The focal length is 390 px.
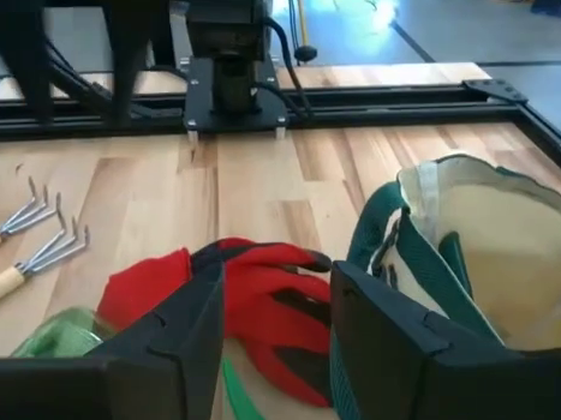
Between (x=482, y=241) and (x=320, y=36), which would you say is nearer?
(x=482, y=241)

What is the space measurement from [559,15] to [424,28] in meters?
1.272

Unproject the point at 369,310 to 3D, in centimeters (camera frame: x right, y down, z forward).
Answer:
(1.8, 2.0, 8.1)

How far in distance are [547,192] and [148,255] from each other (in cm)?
28.7

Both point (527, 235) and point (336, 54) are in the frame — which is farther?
point (336, 54)

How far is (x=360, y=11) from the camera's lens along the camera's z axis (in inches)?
138.35

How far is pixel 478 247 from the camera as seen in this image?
0.789 ft

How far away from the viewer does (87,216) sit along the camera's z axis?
366mm

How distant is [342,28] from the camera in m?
3.207

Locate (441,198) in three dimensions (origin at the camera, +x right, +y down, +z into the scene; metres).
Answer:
(0.089, -0.006, 0.228)

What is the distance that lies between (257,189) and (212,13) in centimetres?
18.4

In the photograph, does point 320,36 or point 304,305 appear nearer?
point 304,305

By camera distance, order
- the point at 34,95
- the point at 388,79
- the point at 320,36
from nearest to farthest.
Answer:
the point at 34,95, the point at 388,79, the point at 320,36

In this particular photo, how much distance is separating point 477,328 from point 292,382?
136 mm

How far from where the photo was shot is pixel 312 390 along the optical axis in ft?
0.817

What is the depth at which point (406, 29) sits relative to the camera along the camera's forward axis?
10.522 ft

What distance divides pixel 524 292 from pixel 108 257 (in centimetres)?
30.9

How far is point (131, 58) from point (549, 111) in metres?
2.709

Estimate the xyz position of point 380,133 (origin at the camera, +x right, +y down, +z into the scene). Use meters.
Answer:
(0.123, -0.095, 0.502)

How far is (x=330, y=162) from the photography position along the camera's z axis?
0.453 m

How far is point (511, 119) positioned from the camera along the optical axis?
535mm

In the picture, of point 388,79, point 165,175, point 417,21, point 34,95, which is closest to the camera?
point 34,95

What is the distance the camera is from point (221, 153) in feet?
1.492
